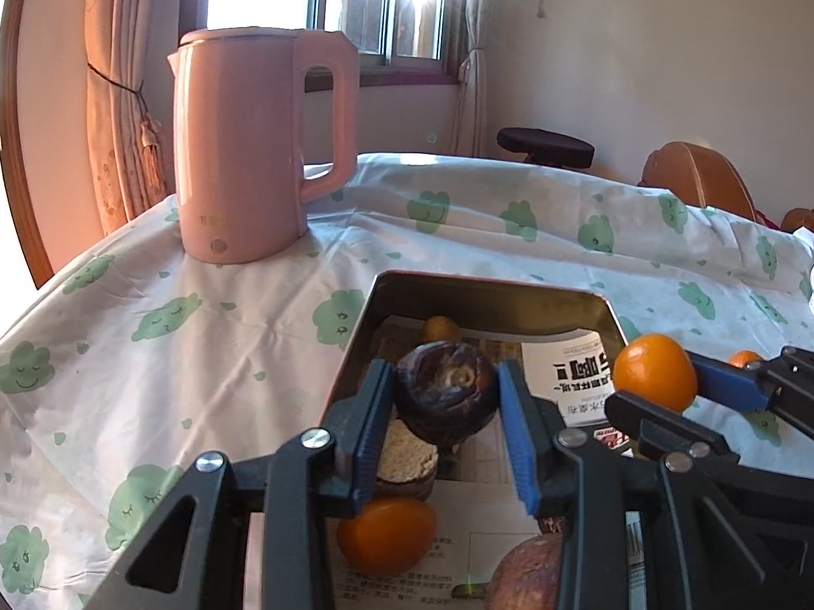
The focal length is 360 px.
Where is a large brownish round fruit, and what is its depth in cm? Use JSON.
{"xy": [446, 385], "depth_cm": 11.4}
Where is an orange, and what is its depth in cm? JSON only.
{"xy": [656, 369], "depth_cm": 11.9}
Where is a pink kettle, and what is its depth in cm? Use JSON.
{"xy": [242, 190], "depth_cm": 27.8}
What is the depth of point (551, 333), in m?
0.244
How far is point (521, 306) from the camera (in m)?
0.233
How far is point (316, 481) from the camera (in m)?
0.067
